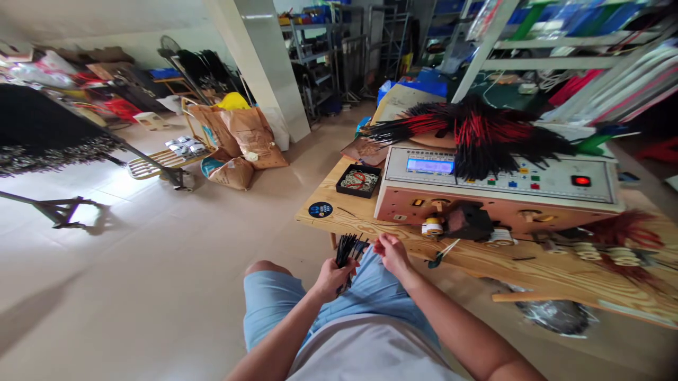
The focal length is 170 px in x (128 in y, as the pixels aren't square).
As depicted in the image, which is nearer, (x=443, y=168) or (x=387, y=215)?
(x=443, y=168)

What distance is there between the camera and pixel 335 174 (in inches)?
32.23

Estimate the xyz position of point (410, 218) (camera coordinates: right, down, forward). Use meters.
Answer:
(0.217, 0.105, 0.532)

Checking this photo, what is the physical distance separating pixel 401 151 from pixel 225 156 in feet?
7.316

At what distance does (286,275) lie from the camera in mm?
595

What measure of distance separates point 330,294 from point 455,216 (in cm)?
37.1

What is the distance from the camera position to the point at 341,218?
648 millimetres

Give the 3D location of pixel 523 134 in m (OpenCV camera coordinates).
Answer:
(0.407, -0.177, 0.372)

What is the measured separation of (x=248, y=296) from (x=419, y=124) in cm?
85.0

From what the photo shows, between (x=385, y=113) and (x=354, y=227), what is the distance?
0.779 m

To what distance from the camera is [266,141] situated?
1.699 m

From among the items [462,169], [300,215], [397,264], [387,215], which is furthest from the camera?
[300,215]

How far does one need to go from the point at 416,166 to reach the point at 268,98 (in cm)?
212.4

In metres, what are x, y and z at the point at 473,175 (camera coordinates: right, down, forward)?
(0.292, -0.054, 0.370)

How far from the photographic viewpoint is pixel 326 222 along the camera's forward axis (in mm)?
632

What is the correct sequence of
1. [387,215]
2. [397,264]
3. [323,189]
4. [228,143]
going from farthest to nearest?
[228,143]
[323,189]
[387,215]
[397,264]

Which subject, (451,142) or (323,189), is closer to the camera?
(451,142)

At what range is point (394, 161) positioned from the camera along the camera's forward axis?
41.8cm

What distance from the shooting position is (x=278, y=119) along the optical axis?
6.284ft

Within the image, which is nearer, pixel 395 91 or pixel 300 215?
pixel 300 215

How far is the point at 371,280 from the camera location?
1.817ft

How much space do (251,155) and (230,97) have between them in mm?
907

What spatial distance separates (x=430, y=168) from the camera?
40.4cm
